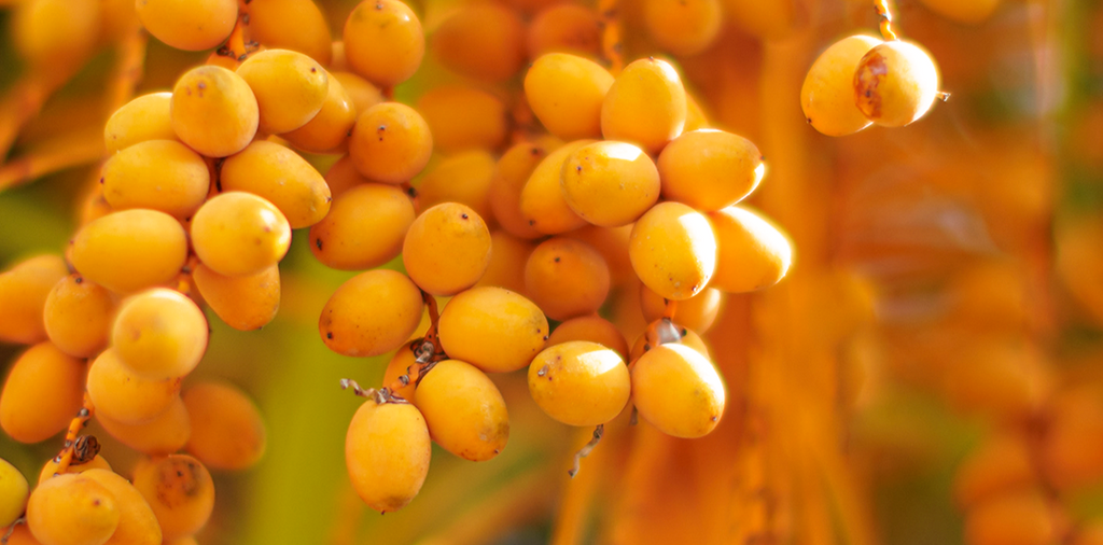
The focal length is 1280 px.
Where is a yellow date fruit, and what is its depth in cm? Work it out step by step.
Pixel: (580, 382)
Opposite edges: (529, 374), (630, 391)
Size in the image = sqrt((630 - 529)**2 + (391 - 374)**2) = 102 px
Actual size ~ 2.1 cm
Distance = focal length * actual size / size in the image = 1280 * 2.1 / 102 = 26.4 cm
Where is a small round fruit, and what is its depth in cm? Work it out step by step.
Pixel: (387, 453)
Opposite edges: (386, 512), (388, 403)
Size in the image = sqrt((388 - 386)**2 + (512 - 403)**2) = 109 px
Actual size ~ 2.2 cm
Distance = focal length * actual size / size in the image = 1280 * 2.2 / 109 = 25.8 cm
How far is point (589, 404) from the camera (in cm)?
26.0
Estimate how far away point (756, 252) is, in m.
0.273
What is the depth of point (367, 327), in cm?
27.1
